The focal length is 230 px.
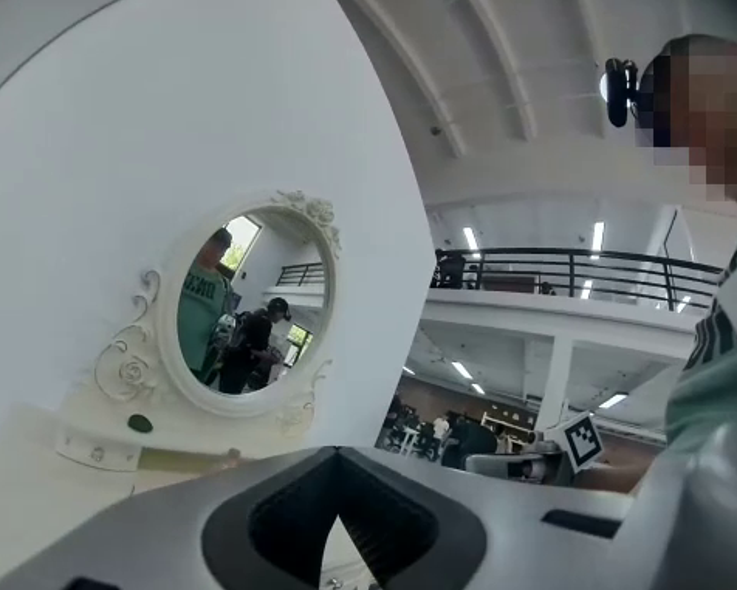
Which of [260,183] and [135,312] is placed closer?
[135,312]

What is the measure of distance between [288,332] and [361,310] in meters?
0.345

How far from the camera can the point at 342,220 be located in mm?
850

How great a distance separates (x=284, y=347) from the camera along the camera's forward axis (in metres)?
0.672

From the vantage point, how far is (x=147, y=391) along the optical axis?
35.2 cm

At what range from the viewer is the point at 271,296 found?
0.639 m

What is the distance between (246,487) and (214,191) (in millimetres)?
646

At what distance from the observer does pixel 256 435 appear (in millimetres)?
562

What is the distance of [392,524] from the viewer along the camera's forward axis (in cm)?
5.7

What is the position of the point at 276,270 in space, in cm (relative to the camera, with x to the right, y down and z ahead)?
(-26.4, -7.7, 64.9)

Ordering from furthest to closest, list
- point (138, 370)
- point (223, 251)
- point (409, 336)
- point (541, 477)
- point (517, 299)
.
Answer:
point (517, 299) > point (409, 336) > point (223, 251) > point (138, 370) > point (541, 477)

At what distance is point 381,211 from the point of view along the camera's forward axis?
1054 millimetres

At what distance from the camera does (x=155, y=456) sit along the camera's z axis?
1.048 feet

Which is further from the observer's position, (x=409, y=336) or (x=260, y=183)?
(x=409, y=336)

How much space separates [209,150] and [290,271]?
40.0 cm

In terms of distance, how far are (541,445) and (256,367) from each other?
26.02 inches

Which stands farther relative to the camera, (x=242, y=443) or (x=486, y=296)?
(x=486, y=296)

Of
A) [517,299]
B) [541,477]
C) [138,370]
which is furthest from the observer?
[517,299]

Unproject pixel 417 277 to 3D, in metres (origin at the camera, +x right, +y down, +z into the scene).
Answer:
(0.283, -0.101, 1.369)

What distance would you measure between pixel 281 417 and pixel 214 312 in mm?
388

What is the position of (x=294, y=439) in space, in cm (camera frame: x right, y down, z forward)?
(-24.7, 49.0, 67.8)

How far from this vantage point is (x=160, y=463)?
321 mm

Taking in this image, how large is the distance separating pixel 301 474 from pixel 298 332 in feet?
2.229
